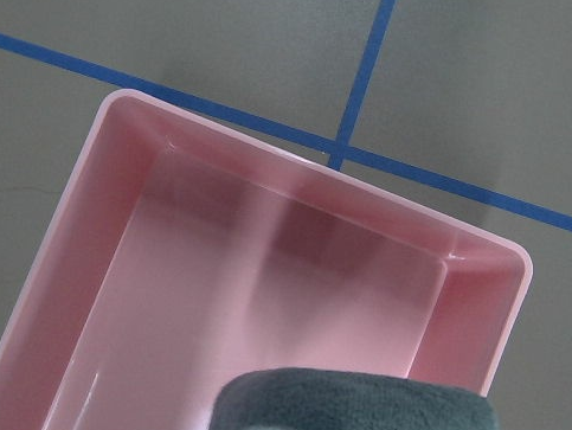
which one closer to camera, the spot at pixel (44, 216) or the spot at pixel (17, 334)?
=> Between the spot at pixel (44, 216) and the spot at pixel (17, 334), the one closer to the camera is the spot at pixel (17, 334).
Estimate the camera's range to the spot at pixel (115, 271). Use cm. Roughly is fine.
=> The camera depth at the spot at pixel (115, 271) is 38 cm.
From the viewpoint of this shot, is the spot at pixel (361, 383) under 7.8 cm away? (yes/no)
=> no
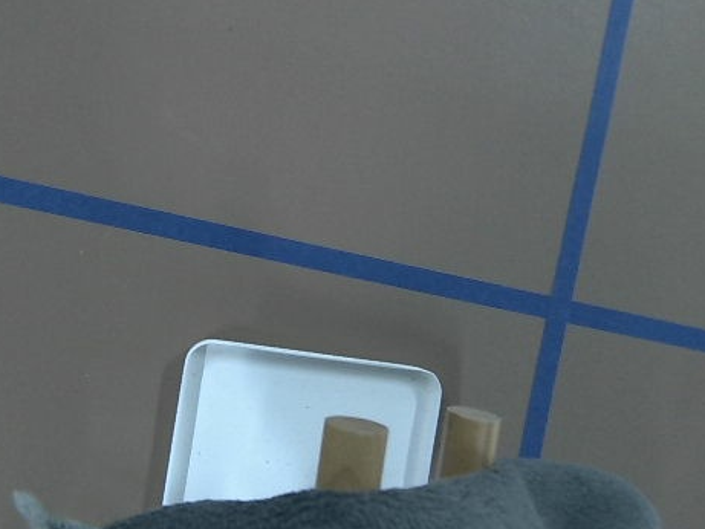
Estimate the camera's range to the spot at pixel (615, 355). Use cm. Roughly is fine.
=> The camera depth at the spot at pixel (615, 355) is 33 cm.
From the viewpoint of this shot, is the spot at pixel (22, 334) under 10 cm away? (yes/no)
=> no
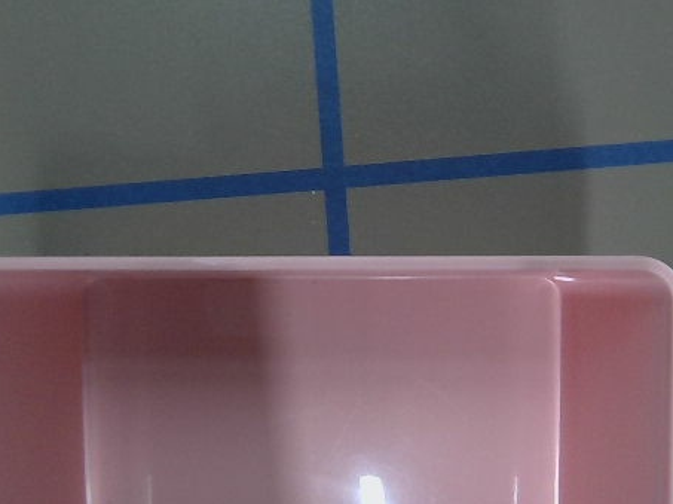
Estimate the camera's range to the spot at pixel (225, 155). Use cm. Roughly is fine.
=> The camera depth at the spot at pixel (225, 155) is 32 cm.
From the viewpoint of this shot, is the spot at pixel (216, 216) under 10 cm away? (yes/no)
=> no
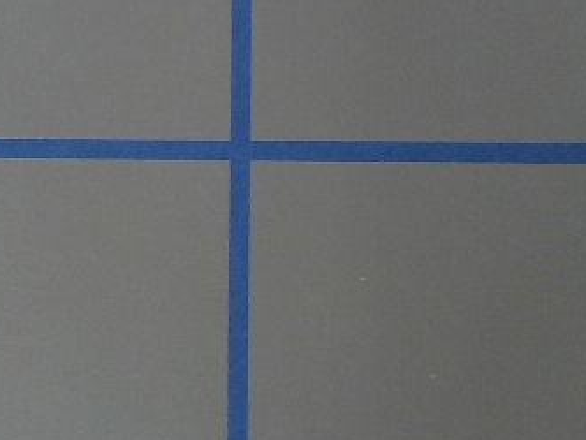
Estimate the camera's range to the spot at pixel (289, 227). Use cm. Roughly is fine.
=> The camera depth at the spot at pixel (289, 227) is 40 cm.
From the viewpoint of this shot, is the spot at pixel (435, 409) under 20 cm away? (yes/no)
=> no
